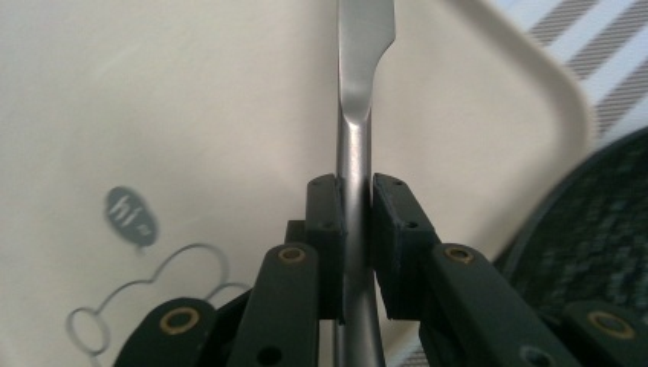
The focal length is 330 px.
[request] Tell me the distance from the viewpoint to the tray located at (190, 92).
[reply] 6.2 in.
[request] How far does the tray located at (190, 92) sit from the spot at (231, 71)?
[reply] 0.9 in.
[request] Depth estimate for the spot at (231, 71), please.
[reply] 6.3 in.
